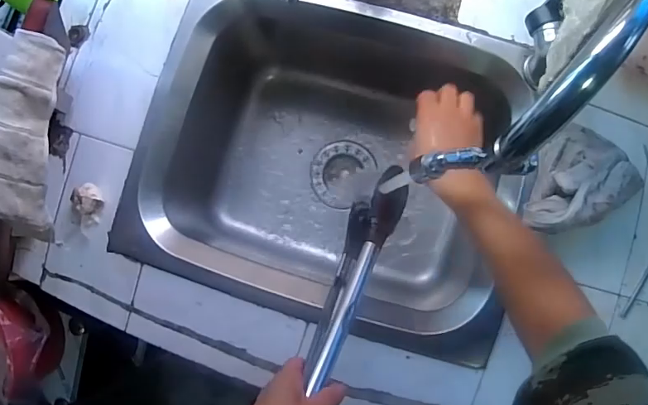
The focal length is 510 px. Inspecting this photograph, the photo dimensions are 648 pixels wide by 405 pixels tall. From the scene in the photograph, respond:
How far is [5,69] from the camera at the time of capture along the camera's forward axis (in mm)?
400

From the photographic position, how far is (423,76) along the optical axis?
30.73 inches

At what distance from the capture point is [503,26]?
611 millimetres

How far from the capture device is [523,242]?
16.57 inches

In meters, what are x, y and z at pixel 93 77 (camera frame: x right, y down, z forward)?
(-0.328, -0.176, 0.660)

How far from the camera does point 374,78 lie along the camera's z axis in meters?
0.80

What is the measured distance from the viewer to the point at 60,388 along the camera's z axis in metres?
0.80

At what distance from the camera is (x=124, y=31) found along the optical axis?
661 millimetres

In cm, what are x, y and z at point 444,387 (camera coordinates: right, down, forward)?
(15.0, 23.1, 59.7)

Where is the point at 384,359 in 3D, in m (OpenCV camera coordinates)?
(0.075, 0.194, 0.608)

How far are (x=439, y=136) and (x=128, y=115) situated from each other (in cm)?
41.0

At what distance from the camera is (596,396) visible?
29.8cm

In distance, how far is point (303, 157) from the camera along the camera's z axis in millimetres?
846
